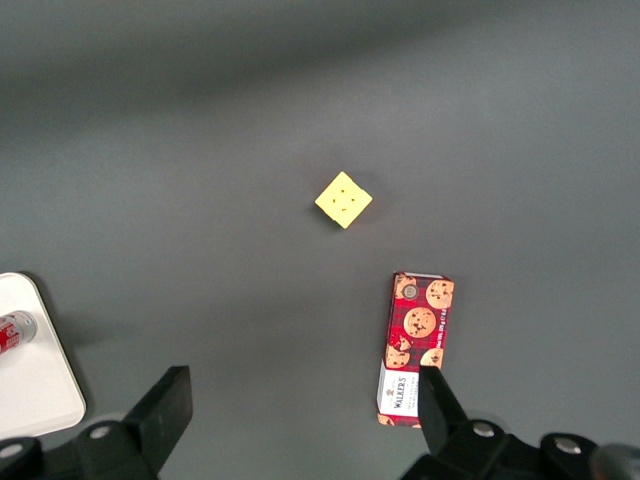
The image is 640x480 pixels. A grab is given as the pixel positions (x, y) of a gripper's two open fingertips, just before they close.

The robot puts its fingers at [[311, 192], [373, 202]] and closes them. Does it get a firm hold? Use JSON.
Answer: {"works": true}

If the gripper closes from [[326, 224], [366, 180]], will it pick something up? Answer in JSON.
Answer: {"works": true}

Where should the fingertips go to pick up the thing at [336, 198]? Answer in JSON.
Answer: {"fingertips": [[321, 181], [362, 216]]}

